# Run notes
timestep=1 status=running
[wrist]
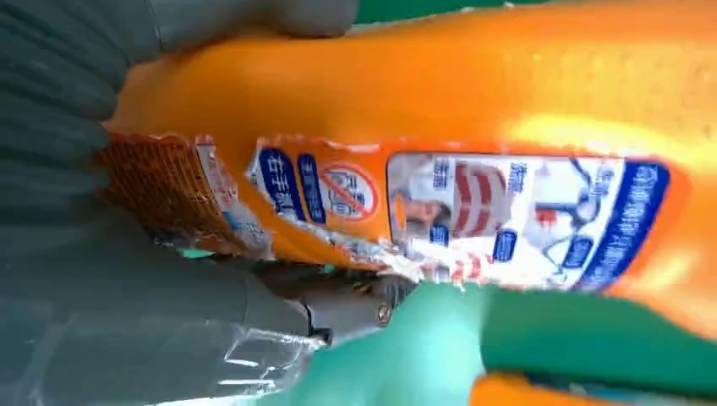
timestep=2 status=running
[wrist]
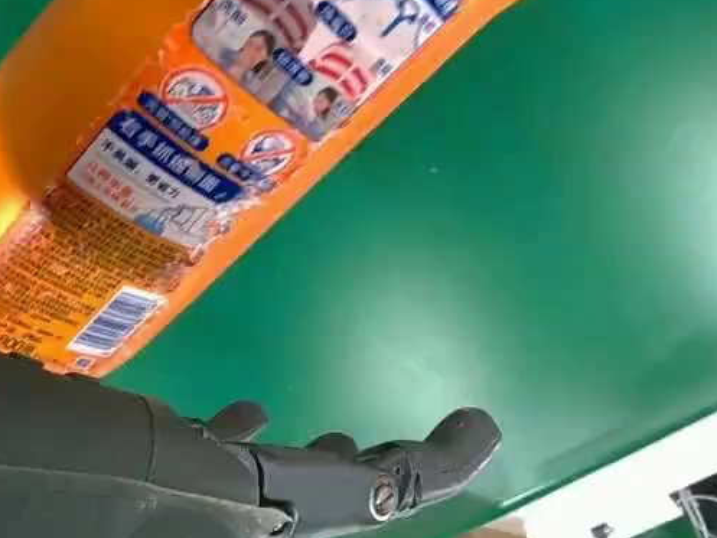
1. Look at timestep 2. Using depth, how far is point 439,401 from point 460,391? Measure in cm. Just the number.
1.6
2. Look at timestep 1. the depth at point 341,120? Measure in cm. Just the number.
8.7
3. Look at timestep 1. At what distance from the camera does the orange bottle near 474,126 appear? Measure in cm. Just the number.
7.9
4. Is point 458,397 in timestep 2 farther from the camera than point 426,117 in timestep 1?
yep
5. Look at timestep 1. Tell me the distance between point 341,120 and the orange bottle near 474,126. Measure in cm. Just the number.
3.0
